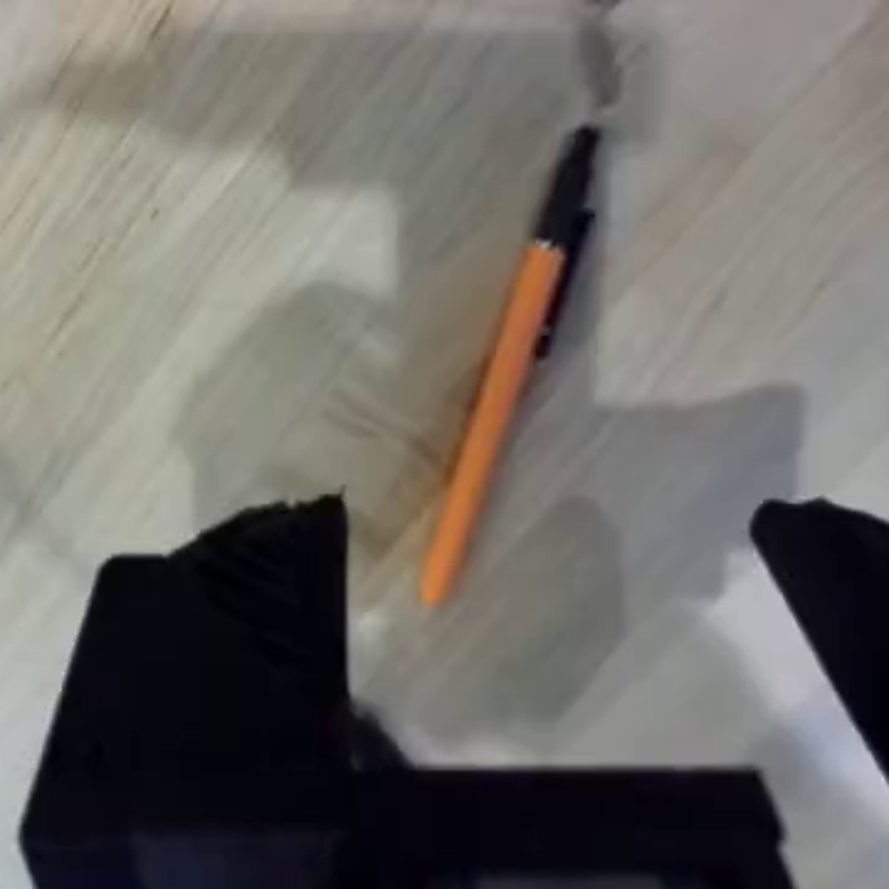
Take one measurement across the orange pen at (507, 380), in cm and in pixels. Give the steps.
Physical size ~ 14.5 cm
Edge pixels: (429, 603), (596, 130)
Size in pixels = sqrt((596 - 429)**2 + (603 - 130)**2) = 502 px
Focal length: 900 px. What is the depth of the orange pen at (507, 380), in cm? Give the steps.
Depth = focal length * physical size / size in pixels = 900 * 14.5 / 502 = 26.0 cm
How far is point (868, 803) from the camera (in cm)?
30.5
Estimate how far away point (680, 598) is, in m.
0.286
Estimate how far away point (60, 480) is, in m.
0.278
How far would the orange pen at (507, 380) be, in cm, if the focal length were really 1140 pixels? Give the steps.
Depth = focal length * physical size / size in pixels = 1140 * 14.5 / 502 = 32.9 cm
